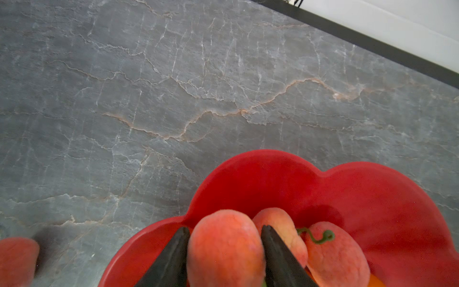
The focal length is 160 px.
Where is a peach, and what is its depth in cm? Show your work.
Pixel: (225, 257)
Opposite edges: (187, 248), (263, 248)
Size in the image = 263 - 187 = 76 px
Physical size ≈ 3.6 cm
Depth = focal length * physical size / size in the image = 160 * 3.6 / 76 = 7.6 cm
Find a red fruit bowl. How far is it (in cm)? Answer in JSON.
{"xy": [362, 196], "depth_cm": 10.9}
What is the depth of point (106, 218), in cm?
14.3
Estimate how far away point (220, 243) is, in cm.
7.3
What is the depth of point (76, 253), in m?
0.139
